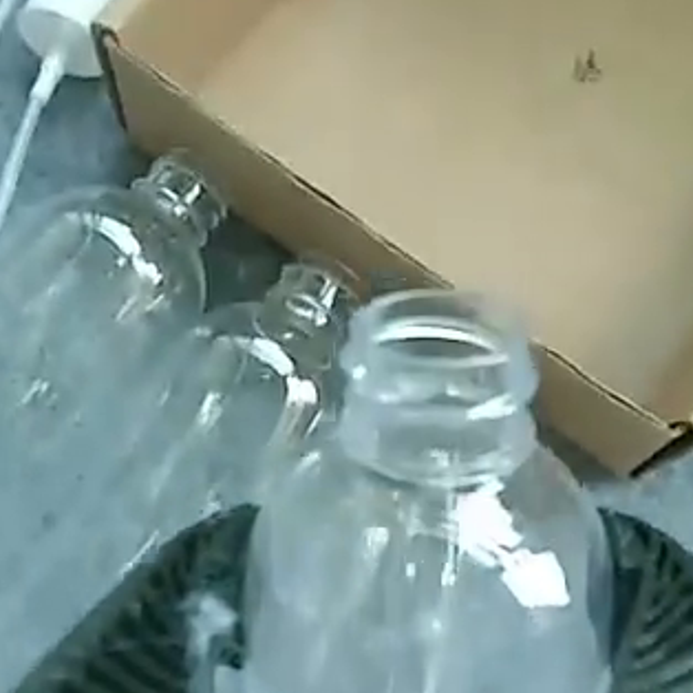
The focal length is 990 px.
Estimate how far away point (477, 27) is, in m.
0.27
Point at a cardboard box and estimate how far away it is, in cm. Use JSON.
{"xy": [619, 131], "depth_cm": 25.9}
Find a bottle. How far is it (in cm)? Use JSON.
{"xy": [429, 592], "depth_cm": 9.5}
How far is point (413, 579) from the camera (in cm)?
9.5
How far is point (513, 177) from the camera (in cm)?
25.0
